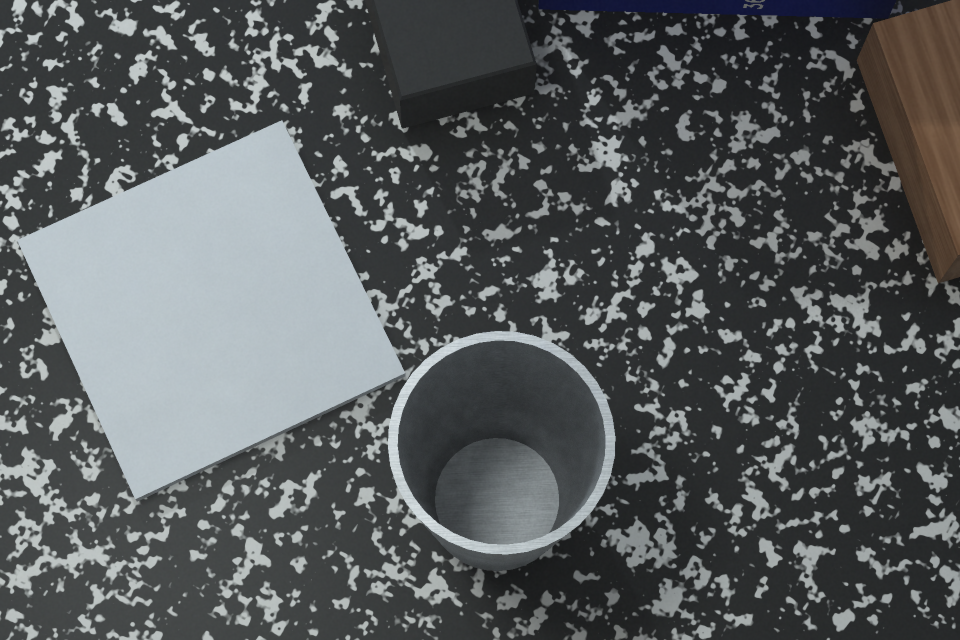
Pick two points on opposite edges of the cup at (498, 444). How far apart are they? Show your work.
True size ≈ 6.9 cm
Edge pixels: (414, 513), (589, 372)
Apparent size = √((589 − 414)² + (513 − 372)²) = 225 px
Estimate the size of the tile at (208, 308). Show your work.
True size ≈ 10.3 cm
Edge pixels: (77, 370), (343, 246)
Apparent size = √((343 − 77)² + (370 − 246)²) = 293 px
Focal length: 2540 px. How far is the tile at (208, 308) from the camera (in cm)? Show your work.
Distance from the camera = focal length × true size / apparent size = 2540 × 10.3 / 293 = 89.3 cm
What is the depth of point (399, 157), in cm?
91.1
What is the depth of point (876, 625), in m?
0.87
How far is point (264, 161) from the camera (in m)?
0.91
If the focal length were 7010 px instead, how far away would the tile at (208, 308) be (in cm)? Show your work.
Distance from the camera = focal length × true size / apparent size = 7010 × 10.3 / 293 = 246.4 cm
